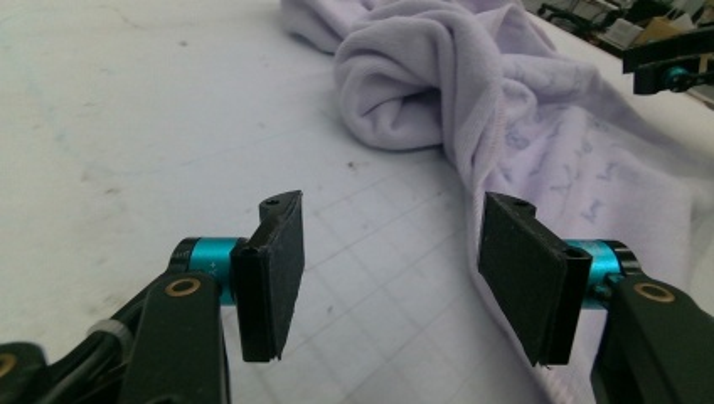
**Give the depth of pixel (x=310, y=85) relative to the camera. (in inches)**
Approx. 10.1 inches.

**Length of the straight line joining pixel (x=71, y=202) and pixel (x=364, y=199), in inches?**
Approx. 5.0 inches.

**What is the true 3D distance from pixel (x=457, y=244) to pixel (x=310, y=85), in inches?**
Approx. 5.9 inches.

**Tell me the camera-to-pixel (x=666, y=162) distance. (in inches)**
Approx. 11.9 inches.

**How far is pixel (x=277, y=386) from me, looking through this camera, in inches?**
Approx. 4.7 inches.

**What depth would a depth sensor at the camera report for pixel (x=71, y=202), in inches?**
Approx. 5.8 inches.

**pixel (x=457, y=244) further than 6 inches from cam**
Yes.

